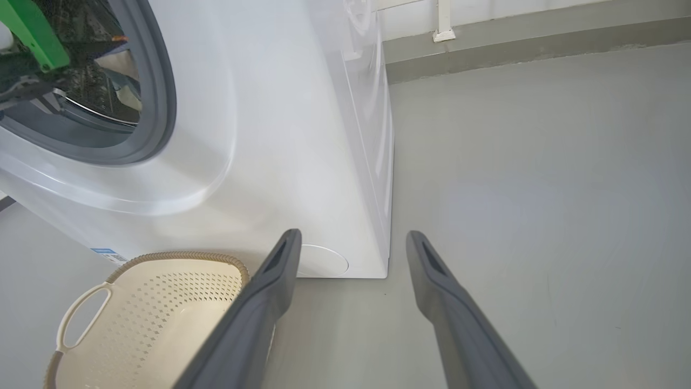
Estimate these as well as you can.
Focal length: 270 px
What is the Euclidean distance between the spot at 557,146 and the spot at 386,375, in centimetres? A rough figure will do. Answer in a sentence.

The real-world distance between the spot at 557,146 and the spot at 386,375 is approximately 56 cm.

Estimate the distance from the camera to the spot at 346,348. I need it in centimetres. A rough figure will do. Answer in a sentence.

The distance from the camera to the spot at 346,348 comes out to 39 cm.

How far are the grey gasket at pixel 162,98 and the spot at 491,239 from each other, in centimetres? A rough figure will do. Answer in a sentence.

A string stretched from the grey gasket at pixel 162,98 to the spot at 491,239 would measure 49 cm.

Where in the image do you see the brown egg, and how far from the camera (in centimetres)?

The camera can't see the brown egg from here.

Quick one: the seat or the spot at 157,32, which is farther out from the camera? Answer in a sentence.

I'd need a view that shows the seat, and this one doesn't.

